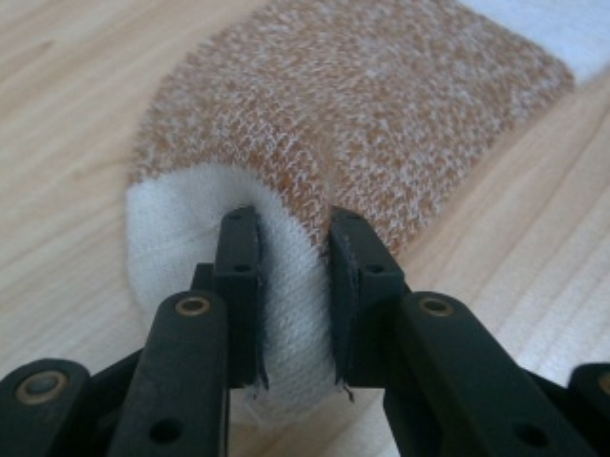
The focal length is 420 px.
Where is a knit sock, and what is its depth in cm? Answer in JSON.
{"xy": [340, 105], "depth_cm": 11.7}
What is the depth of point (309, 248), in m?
0.09
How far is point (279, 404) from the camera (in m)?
0.09
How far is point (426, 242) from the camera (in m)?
0.12
